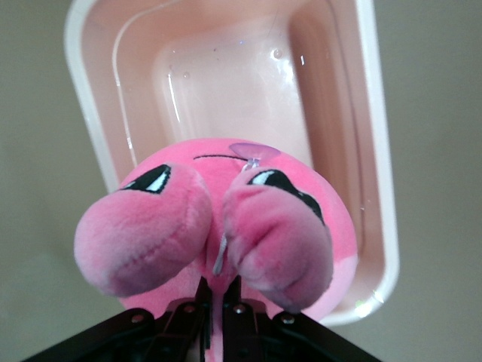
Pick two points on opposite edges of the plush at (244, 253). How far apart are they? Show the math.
Real span ≈ 14.5 cm
Endpoints: (124, 180), (333, 308)
Span in the image = sqrt((333 - 124)^2 + (308 - 180)^2) = 245 px
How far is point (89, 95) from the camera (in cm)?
25.9
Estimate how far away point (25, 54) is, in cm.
36.8
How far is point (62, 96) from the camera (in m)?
0.379
